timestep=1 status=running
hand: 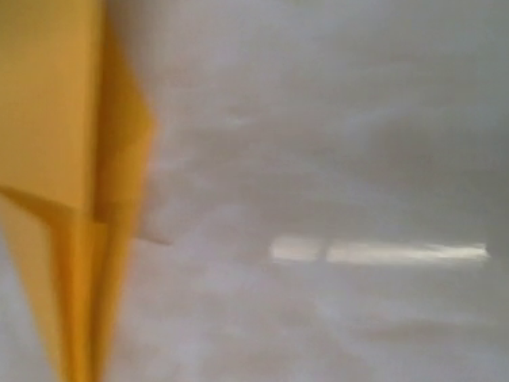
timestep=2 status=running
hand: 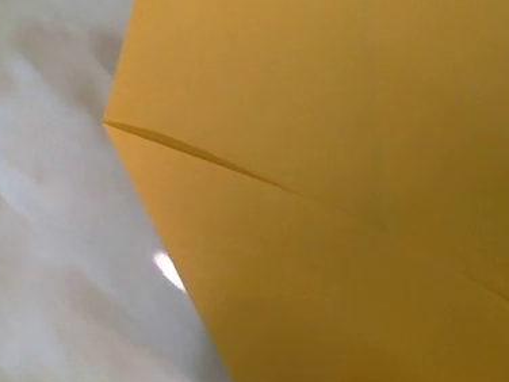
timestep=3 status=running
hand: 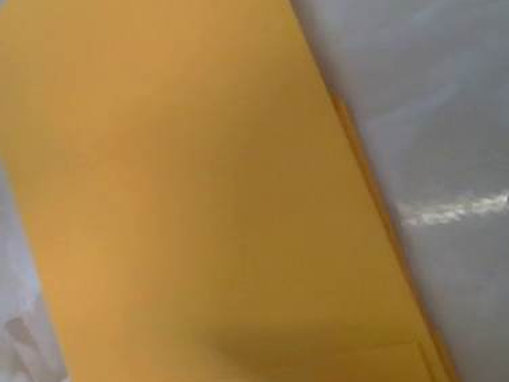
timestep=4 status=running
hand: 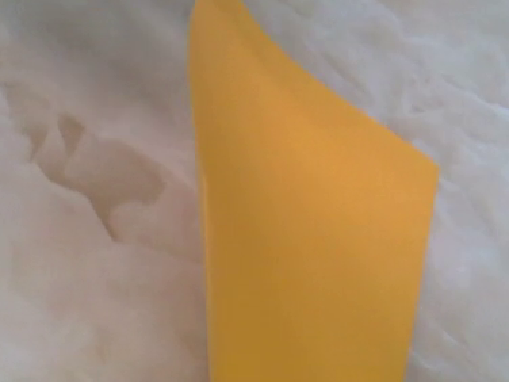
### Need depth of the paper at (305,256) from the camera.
16.1 cm

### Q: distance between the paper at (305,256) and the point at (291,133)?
4.7 cm

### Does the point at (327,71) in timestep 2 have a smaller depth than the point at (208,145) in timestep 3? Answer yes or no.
yes

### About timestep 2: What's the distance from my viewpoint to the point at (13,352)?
12.5 cm

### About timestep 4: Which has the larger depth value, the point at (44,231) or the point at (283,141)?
the point at (283,141)

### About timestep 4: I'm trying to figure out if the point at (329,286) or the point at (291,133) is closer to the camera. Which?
the point at (329,286)

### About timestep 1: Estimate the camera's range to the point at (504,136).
15.3 cm

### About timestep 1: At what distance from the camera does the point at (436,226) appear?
15.8 cm

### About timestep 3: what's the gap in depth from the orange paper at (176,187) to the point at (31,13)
2.1 cm

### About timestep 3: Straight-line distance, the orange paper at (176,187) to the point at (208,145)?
1.2 cm

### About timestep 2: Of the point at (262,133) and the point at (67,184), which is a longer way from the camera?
the point at (67,184)

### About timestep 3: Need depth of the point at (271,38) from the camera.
9.7 cm

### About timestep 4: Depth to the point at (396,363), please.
15.1 cm

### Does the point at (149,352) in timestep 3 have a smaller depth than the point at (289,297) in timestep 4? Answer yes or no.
yes

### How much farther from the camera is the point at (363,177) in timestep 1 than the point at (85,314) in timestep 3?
4.1 cm

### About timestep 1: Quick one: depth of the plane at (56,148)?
20.4 cm

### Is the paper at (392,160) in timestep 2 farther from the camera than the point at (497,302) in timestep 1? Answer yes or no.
no

